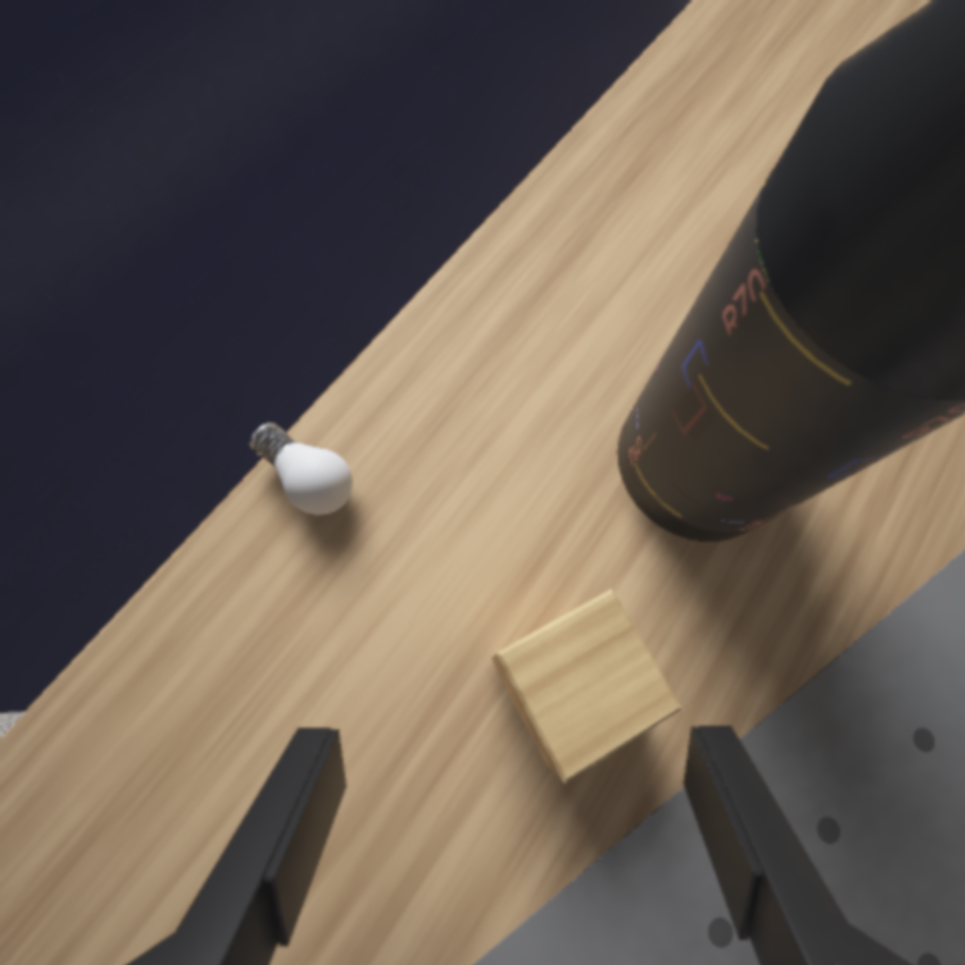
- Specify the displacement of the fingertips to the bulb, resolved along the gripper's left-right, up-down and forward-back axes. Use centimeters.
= left: 6.9, up: 5.2, forward: 7.2
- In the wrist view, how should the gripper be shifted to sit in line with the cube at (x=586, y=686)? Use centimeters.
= right: 2.0, up: 0.2
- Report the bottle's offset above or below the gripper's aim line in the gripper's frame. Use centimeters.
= up: 10.4
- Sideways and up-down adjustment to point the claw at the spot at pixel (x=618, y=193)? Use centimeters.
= right: 4.8, up: 15.3
